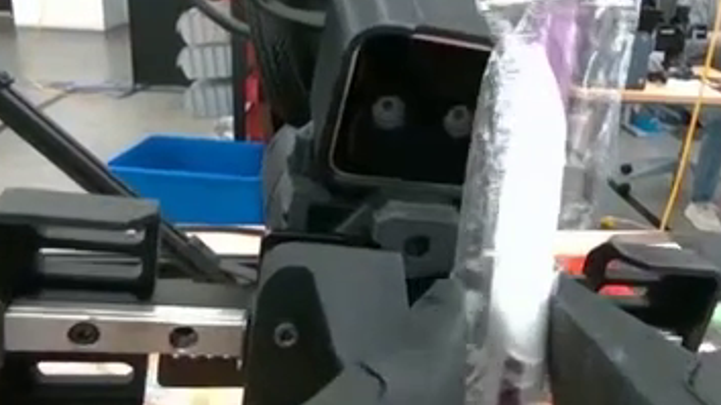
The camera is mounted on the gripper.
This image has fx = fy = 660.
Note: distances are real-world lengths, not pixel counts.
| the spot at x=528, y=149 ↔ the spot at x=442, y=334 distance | 3.2 centimeters. |
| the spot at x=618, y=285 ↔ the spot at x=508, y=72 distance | 10.0 centimeters. |
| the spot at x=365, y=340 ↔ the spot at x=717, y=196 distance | 360.9 centimeters. |
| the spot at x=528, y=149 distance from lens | 9.6 centimeters. |
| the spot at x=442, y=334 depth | 8.2 centimeters. |
